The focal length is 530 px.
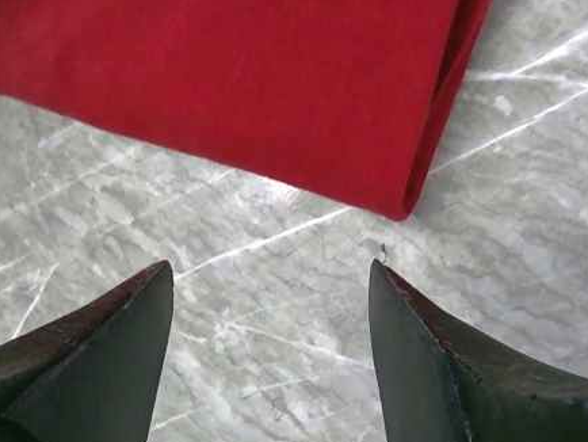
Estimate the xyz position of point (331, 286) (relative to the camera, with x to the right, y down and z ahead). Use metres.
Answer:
(0.018, 0.033, 0.267)

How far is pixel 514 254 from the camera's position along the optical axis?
0.23 meters

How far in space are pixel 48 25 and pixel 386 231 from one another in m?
0.20

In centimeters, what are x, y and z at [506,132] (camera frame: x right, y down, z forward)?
(9.1, -3.8, 22.8)

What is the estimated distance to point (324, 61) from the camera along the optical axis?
8.61 inches

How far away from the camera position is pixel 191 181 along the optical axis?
0.28 meters

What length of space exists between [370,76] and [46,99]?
0.578 ft

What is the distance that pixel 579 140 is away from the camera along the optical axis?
219mm

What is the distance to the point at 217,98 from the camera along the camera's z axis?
240 millimetres

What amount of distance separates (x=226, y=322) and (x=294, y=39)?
0.15 m

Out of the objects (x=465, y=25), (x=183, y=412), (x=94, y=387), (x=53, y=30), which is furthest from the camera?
(x=183, y=412)

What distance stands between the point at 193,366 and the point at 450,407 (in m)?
0.25

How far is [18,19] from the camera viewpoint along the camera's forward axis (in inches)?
10.72

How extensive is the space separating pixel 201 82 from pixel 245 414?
180 mm

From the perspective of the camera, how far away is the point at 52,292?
1.091 ft

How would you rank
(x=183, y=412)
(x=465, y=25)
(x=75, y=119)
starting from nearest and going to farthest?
(x=465, y=25) < (x=75, y=119) < (x=183, y=412)

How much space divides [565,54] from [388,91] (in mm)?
76

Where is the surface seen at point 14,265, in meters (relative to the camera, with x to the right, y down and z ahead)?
(-0.181, 0.028, 0.340)

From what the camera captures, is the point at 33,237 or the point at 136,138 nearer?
the point at 136,138

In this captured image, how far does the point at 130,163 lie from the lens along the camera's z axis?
11.68 inches

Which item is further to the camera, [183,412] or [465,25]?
[183,412]

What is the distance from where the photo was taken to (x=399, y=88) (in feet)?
0.68
